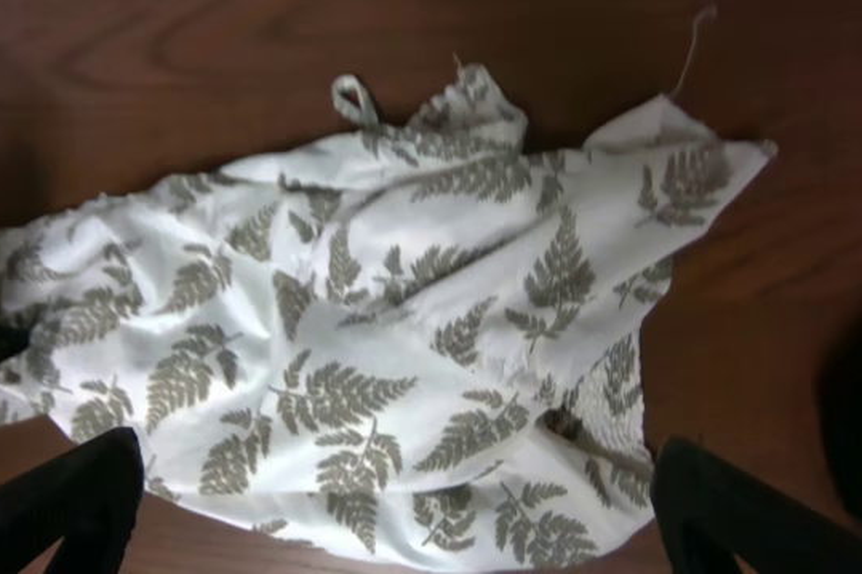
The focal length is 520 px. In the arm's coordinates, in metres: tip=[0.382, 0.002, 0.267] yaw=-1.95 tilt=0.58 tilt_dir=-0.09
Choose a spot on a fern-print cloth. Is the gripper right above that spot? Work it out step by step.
Fern-print cloth: pixel (346, 312)
Spot straight below the gripper: (468, 387)
Offset right in the image: about -0.084 m
Offset up in the image: about 0.048 m
Image right, in the arm's axes = (cos(yaw), sin(yaw)) = (cos(-1.95), sin(-1.95)) = (-0.370, -0.929)
Image up, in the arm's axes = (-sin(yaw), cos(yaw)) = (0.929, -0.370)
Move = offset right * image right + offset up * image up = -0.084 * (-0.370, -0.929) + 0.048 * (0.929, -0.370) = (0.076, 0.060) m
New position = tip + move = (0.382, 0.002) + (0.076, 0.060) = (0.458, 0.062) m
Length of the move = sqrt(0.076^2 + 0.060^2) = 0.097 m
Lined up (within 0.02 m)? 0.097 >= 0.02, so no
